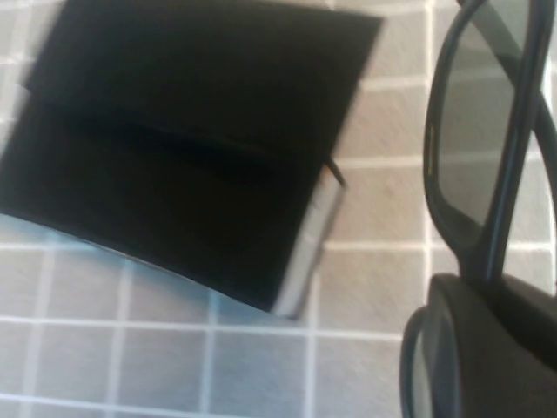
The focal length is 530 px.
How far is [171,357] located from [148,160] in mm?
92

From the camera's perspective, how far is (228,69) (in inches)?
9.02

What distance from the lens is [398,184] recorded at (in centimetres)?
23.4

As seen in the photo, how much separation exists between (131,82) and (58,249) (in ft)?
0.325

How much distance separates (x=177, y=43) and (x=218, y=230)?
0.296 feet

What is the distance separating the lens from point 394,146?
0.782ft

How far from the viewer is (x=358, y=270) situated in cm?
23.1

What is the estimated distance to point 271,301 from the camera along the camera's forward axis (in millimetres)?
202

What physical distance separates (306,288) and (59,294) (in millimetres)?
131

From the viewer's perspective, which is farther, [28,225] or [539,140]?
[28,225]

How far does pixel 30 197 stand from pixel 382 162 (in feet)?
0.537

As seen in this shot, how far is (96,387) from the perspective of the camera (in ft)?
0.837

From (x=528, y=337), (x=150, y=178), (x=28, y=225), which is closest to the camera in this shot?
(x=528, y=337)

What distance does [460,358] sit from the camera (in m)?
0.096

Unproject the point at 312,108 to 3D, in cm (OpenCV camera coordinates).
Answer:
(1.5, -4.5, 21.3)

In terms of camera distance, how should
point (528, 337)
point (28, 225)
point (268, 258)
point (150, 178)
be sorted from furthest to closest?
point (28, 225)
point (150, 178)
point (268, 258)
point (528, 337)

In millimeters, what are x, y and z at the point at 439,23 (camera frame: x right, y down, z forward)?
(75, -91, 246)

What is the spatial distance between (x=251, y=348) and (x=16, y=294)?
13.5 cm

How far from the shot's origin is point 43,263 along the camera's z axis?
0.920 feet

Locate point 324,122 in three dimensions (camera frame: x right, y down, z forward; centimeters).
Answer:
(1.9, -3.9, 21.1)

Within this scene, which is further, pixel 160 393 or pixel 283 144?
pixel 160 393

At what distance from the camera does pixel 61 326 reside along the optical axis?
268 millimetres

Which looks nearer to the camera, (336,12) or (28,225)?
(336,12)
